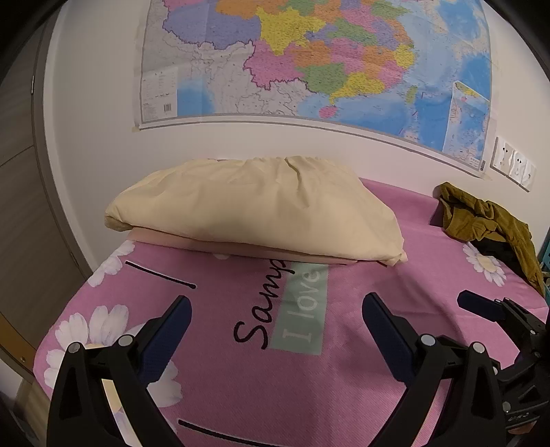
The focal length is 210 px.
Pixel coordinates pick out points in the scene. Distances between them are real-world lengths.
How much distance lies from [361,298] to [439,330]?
0.363ft

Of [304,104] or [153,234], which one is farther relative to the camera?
[304,104]

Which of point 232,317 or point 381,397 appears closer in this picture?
point 381,397

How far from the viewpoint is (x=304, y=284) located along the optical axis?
0.764 feet

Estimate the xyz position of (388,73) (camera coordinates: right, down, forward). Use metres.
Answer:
(0.222, -0.315, 0.283)

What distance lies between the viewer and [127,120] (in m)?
0.448

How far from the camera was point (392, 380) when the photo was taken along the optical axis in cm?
13.5

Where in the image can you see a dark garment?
[498, 251]

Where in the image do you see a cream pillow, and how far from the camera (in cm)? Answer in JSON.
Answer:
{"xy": [254, 213], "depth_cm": 24.8}

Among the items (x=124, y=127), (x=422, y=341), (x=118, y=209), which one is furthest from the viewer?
(x=124, y=127)

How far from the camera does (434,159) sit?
0.357 metres

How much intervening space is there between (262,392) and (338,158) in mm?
431

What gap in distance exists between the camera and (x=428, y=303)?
204 millimetres

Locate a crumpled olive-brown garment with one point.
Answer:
[488, 224]

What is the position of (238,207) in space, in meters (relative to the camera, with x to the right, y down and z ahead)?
(-0.045, -0.031, 0.253)

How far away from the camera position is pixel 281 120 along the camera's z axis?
400mm

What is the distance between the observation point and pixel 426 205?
1.323 feet

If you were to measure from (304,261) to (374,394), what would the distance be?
17.4 centimetres

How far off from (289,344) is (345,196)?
194mm

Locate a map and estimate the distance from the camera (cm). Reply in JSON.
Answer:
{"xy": [309, 62], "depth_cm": 31.2}

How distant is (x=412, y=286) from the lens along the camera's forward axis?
9.00 inches
